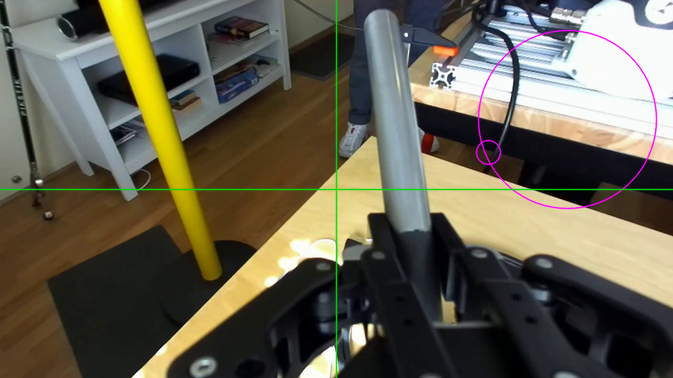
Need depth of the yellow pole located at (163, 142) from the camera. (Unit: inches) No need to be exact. 34
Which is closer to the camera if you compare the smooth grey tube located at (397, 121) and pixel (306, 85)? smooth grey tube located at (397, 121)
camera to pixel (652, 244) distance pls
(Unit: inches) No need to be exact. 18
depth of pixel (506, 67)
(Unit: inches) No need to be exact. 24
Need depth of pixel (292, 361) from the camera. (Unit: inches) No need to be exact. 4
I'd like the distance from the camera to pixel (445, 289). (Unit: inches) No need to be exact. 6
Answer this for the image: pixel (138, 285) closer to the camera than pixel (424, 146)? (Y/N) N
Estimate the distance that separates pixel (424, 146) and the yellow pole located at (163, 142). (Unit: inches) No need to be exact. 23
